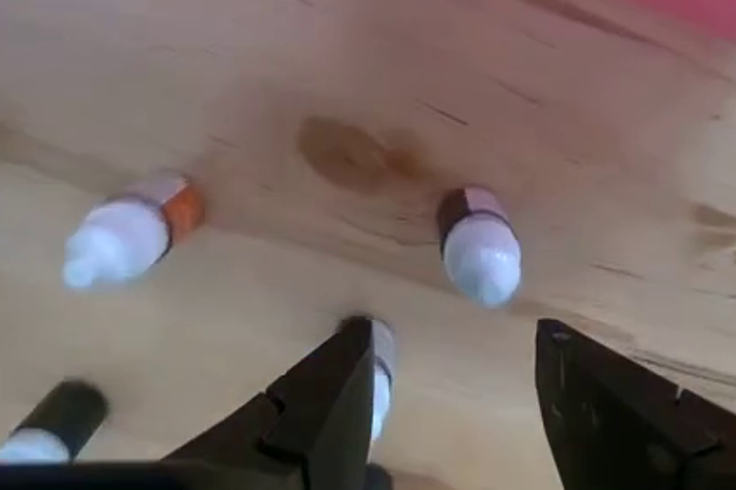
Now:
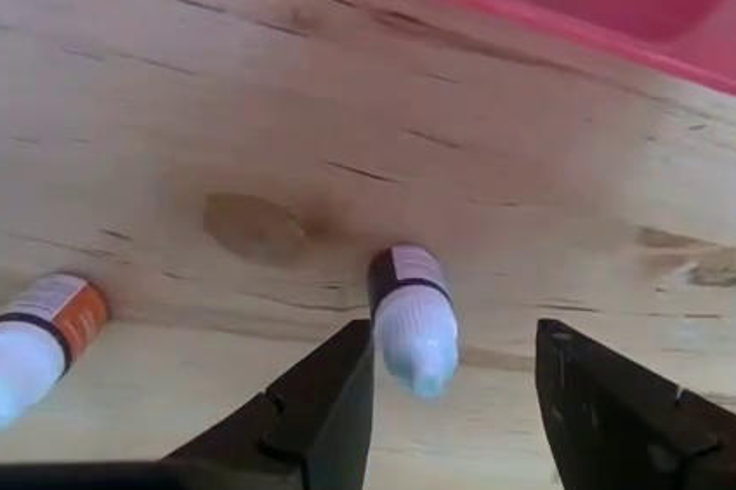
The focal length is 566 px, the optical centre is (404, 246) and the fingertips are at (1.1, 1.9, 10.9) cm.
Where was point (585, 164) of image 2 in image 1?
[651, 134]
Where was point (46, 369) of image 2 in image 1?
[153, 245]
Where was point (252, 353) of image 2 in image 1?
[322, 271]
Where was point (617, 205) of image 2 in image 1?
[676, 179]
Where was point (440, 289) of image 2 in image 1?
[506, 224]
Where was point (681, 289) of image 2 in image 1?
[727, 269]
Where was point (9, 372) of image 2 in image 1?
[128, 237]
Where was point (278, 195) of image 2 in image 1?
[369, 126]
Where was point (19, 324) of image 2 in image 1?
[138, 202]
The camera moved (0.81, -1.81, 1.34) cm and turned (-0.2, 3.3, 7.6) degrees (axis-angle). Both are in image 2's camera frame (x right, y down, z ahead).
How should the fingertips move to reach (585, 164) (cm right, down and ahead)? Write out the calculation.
In image 1: (651, 134)
Lens distortion: small
With the camera's turn undone = (651, 134) rotated by (0.2, -3.3, -7.6) degrees = (597, 106)
Parallax in y = 106 - 164 = -58 px
Pixels from centre = 106 - 246 = -140 px
Depth = (focal length * move down - pixels from centre * move ahead) / parallax = (566 * (-1.81) - (-140) * 1.34) / (-58) = (-1024.46 - (-187.6)) / (-58) = -836.86 / (-58) = 14.4 cm
Right of the camera = (x - centre x) * depth / focal length = (585 - 404) * 14.4 / 566 = 4.6 cm
Down from the camera = (y - centre y) * depth / focal length = (164 - 246) * 14.4 / 566 = -2.1 cm
Offset = (right, down, depth) - fingertips = (4.6, -2.1, 14.4) - (1.1, 1.9, 10.9) = (3.5, -4.0, 3.5) cm
Would closing now pinch that exact spot? no
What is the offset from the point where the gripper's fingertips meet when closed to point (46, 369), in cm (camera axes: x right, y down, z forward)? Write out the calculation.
In image 1: (153, 245)
Lens distortion: small
With the camera's turn undone = (153, 245) rotated by (0.2, -3.3, -7.6) degrees = (115, 279)
Parallax in y = 279 - 369 = -90 px
Pixels from centre = 279 - 246 = 33 px
Depth = (focal length * move down - pixels from centre * move ahead) / parallax = (566 * (-1.81) - 33 * 1.34) / (-90) = (-1024.46 - 44.22) / (-90) = -1068.68 / (-90) = 11.9 cm
Right of the camera = (x - centre x) * depth / focal length = (46 - 404) * 11.9 / 566 = -7.5 cm
Down from the camera = (y - centre y) * depth / focal length = (369 - 246) * 11.9 / 566 = 2.6 cm
Offset = (right, down, depth) - fingertips = (-7.5, 2.6, 11.9) - (1.1, 1.9, 10.9) = (-8.6, 0.7, 1.0) cm
Would closing now pinch that exact spot? no
